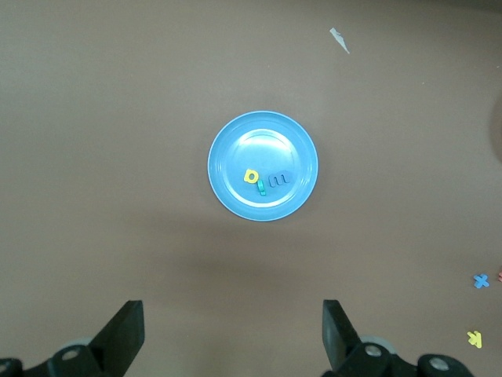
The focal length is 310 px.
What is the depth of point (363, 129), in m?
0.561
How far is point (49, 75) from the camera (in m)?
0.546
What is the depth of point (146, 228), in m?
0.578
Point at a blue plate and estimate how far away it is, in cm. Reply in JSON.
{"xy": [263, 133], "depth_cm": 55.7}
